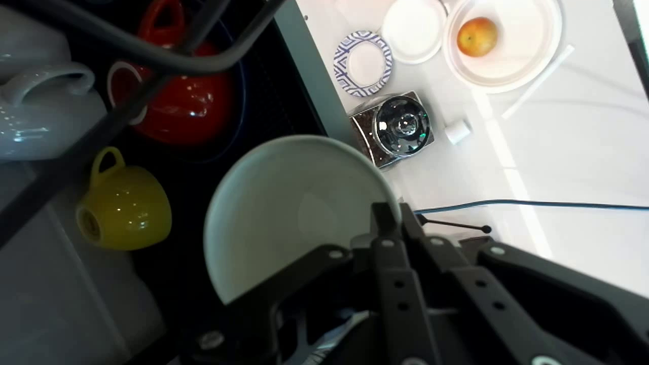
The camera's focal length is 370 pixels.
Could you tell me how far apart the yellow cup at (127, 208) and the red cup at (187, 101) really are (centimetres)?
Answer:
Estimated: 16.6 cm.
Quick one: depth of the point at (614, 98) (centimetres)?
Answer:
It's about 71.4 cm away.
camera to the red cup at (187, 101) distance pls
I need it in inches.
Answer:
Close to 11.1 in.
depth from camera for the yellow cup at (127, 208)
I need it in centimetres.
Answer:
Maybe 38.1 cm.
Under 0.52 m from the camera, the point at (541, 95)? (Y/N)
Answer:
N
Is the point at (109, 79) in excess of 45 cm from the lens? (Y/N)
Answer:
N
